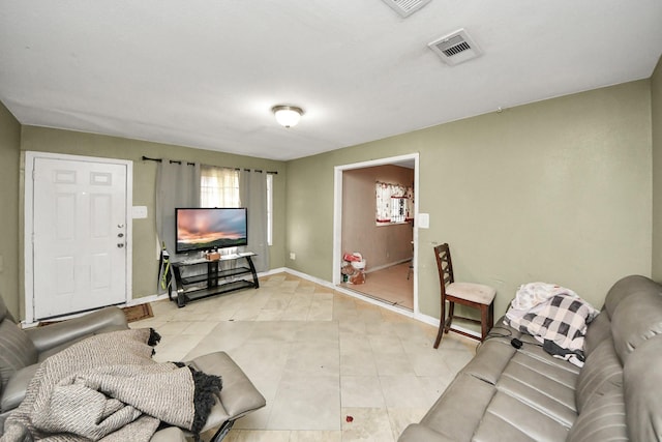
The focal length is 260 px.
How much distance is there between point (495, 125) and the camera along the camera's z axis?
256 cm

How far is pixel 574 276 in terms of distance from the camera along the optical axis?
7.09 ft

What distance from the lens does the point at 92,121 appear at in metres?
2.88

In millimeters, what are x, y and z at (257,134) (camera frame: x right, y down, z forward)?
(-979, -1150, 3385)

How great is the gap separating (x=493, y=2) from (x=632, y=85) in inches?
64.0

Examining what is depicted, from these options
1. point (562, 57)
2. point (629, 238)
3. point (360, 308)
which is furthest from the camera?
point (360, 308)

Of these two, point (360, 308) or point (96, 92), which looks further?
point (360, 308)

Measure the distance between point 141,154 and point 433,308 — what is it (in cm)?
448

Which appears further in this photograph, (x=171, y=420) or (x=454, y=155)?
(x=454, y=155)

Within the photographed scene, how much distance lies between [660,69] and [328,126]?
2.59 metres

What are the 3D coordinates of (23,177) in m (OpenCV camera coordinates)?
(-3.55, -0.50, 2.95)

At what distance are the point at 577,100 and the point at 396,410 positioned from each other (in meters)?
2.83

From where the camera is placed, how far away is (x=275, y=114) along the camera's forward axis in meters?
2.59

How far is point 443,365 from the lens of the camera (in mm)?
2281

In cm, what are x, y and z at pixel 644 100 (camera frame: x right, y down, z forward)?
(230, -88, 188)

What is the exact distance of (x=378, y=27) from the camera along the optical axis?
1.40 metres

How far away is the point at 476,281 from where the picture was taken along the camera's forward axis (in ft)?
8.90

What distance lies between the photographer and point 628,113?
1.93 metres

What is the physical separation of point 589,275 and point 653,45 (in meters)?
1.62

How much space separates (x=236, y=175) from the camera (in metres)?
4.55

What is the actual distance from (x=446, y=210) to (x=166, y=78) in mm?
2944

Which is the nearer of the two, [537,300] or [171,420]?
[171,420]

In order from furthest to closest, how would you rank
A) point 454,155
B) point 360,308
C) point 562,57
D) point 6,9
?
point 360,308 → point 454,155 → point 562,57 → point 6,9
